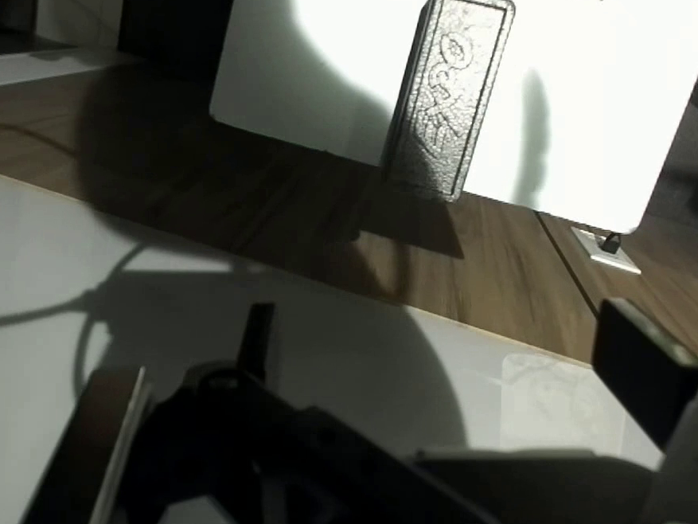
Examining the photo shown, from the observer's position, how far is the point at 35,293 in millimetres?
451

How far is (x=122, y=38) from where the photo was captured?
55.63 inches

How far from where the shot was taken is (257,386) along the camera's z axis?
11.2cm

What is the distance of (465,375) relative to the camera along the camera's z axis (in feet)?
1.766

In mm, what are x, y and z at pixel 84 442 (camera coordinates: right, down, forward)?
(-42, 29, 93)

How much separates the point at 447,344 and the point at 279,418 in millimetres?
499

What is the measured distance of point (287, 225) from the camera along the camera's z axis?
72.4 cm

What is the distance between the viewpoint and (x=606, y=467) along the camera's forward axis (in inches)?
3.71

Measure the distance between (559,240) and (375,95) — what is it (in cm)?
73.4

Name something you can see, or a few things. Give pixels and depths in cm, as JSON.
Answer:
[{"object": "small white table", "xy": [591, 119], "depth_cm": 38.3}]

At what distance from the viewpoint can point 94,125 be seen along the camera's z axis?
847 millimetres

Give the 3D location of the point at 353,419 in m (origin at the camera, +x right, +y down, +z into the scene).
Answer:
(0.003, 0.118, 0.438)

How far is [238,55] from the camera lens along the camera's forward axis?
0.391 meters

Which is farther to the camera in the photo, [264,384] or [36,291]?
[36,291]

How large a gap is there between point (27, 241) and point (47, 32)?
112.7 centimetres

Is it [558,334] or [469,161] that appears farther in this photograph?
[558,334]

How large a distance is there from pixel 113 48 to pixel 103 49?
0.045 meters

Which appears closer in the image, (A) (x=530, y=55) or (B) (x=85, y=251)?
(A) (x=530, y=55)
